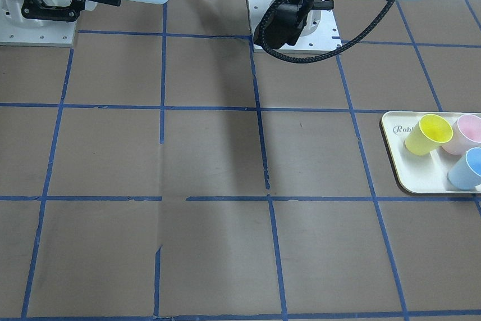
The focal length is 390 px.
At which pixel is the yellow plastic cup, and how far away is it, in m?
(431, 131), 0.920 m
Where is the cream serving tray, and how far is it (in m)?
(428, 173), 0.907 m
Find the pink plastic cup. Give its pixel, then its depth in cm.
(468, 131), 91.9 cm
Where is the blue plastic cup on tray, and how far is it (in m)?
(477, 166), 0.871 m
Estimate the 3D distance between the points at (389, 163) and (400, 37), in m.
0.431
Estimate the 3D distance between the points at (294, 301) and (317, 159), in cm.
32.2
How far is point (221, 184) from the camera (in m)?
0.871
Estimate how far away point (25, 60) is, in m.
1.024
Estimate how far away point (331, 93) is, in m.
1.018
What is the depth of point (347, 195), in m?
0.873
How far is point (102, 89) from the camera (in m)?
0.990
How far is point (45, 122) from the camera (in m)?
0.935
